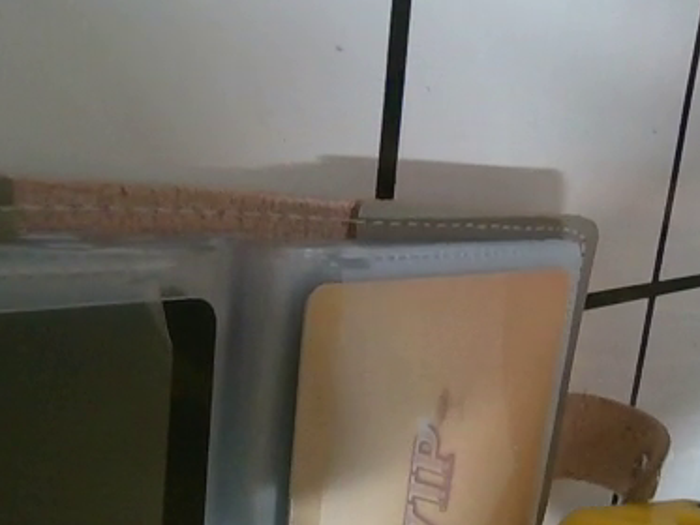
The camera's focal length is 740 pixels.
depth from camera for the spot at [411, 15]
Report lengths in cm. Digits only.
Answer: 11.0
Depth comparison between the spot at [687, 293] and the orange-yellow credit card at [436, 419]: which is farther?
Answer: spot at [687, 293]
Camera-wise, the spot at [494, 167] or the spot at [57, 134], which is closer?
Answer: spot at [57, 134]
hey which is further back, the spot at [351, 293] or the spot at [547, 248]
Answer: spot at [547, 248]
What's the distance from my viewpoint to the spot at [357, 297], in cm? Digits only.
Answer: 9.7
